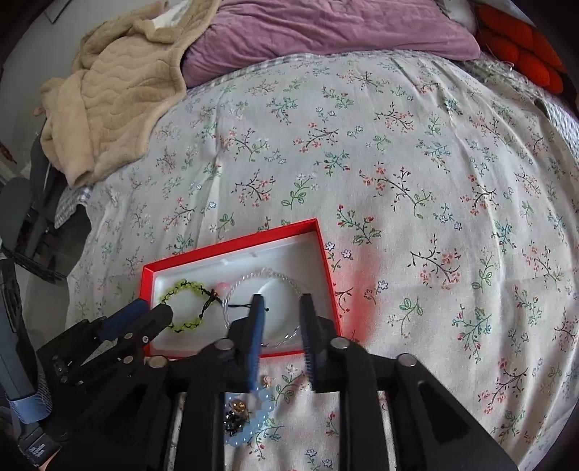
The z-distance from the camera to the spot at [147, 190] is 0.358 metres.
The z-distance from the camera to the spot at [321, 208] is 0.234 metres.
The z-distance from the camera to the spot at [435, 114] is 0.217 metres.
